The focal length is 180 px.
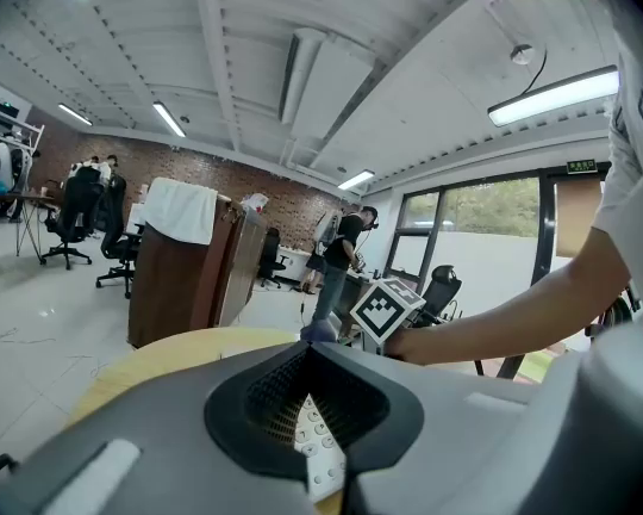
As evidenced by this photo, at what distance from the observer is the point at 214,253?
757 mm

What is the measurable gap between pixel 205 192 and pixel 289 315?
1943 millimetres

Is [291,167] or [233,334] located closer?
[233,334]

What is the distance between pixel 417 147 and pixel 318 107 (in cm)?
165.1

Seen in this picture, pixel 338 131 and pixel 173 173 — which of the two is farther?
pixel 173 173

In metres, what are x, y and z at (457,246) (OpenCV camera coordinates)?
(2.061, -0.163, 2.386)

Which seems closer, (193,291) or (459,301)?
(193,291)

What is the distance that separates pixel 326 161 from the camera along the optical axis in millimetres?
3622

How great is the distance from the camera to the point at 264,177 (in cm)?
387.0

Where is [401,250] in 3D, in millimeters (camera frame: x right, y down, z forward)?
(1577, -126, 3390)

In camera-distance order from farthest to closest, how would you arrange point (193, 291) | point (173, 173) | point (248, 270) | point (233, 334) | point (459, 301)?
point (173, 173) > point (459, 301) > point (248, 270) > point (193, 291) > point (233, 334)

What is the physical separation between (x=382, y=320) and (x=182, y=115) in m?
4.601

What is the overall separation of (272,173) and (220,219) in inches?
149.04

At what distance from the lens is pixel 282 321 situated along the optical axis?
2023 mm

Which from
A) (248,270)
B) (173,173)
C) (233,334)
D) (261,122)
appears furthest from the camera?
(173,173)

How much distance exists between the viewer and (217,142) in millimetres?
3337

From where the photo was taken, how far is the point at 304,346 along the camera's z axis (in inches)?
3.99

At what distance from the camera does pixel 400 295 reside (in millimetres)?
230

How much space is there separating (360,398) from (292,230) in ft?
13.883

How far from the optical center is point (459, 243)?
237.4cm

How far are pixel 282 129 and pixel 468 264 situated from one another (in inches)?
144.96

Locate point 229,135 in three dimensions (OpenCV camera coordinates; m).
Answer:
(-1.966, -2.685, 3.142)

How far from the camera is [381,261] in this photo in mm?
3559
